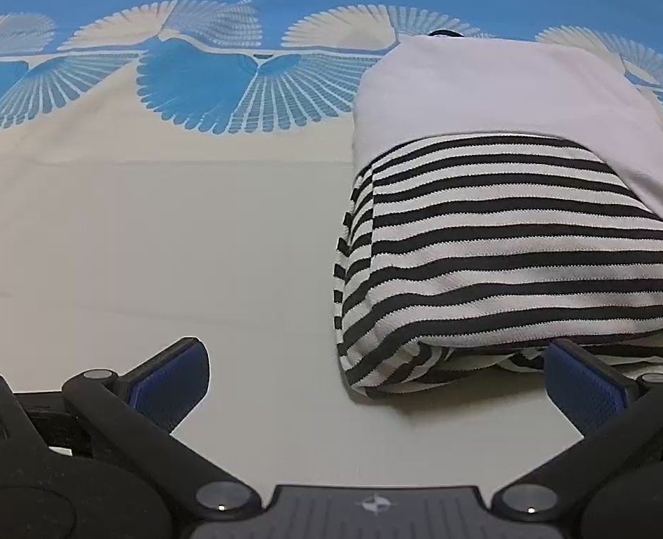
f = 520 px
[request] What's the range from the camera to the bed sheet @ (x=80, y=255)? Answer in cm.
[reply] 33.3 centimetres
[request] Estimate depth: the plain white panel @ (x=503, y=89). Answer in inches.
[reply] 12.7 inches
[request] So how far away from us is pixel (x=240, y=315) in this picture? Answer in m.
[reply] 0.304 metres
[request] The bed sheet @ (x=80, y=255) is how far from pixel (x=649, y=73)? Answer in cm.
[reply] 65.2 centimetres
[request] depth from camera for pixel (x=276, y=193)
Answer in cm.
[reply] 37.3 centimetres
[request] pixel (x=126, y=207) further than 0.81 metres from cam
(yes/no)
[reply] No
